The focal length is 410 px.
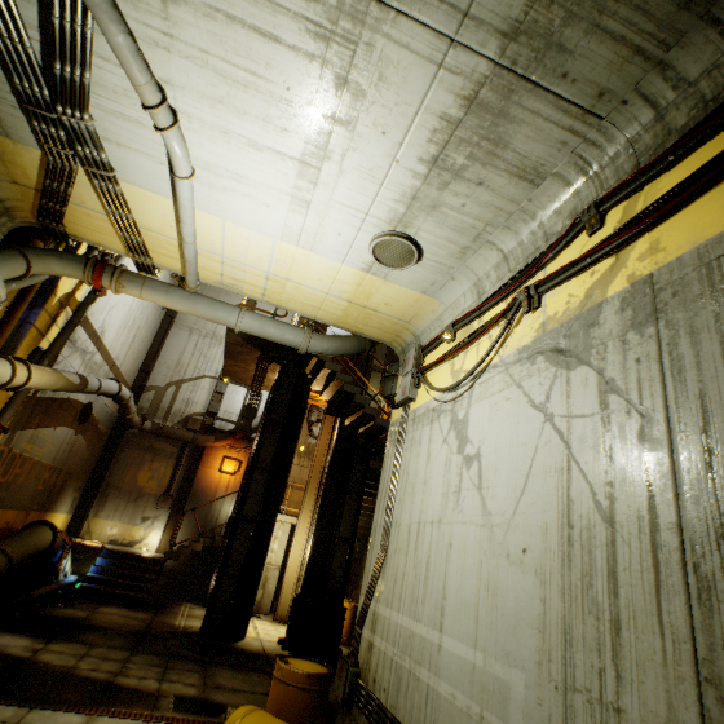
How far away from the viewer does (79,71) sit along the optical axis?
15.6 feet

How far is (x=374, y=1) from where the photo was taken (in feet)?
12.4

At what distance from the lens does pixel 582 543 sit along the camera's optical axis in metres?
3.42

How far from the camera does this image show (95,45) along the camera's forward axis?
460cm

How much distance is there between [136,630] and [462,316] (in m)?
10.7

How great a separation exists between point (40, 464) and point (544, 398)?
14.0 meters

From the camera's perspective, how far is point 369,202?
586 cm

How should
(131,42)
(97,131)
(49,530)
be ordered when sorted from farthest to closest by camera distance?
(49,530), (97,131), (131,42)

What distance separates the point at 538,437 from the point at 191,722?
256 inches

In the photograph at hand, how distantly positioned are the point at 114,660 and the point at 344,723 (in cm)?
466

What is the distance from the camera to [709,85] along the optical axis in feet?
11.9

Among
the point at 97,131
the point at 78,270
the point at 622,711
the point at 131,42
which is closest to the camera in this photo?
the point at 622,711

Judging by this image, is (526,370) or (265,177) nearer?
(526,370)

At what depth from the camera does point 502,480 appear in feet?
15.3

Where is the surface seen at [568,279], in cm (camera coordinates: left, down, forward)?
(-229, -91, 462)

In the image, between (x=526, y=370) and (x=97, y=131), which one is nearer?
(x=526, y=370)

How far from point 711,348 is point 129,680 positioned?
9.46 m

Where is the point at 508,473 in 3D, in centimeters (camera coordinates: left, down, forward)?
(-163, 124, 460)

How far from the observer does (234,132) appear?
17.3 ft

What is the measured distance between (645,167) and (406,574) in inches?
228

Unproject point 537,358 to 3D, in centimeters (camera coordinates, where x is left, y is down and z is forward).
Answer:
(-200, -4, 476)

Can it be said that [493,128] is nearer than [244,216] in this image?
Yes

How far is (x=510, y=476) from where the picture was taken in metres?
4.56
